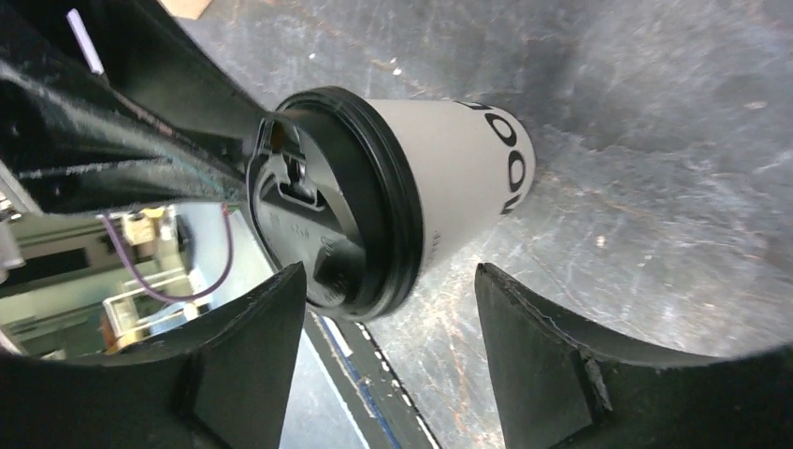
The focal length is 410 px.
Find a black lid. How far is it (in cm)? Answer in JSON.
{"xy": [331, 186], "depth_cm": 12.3}
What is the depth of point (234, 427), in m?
0.082
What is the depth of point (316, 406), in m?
0.510
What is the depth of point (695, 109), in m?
0.148
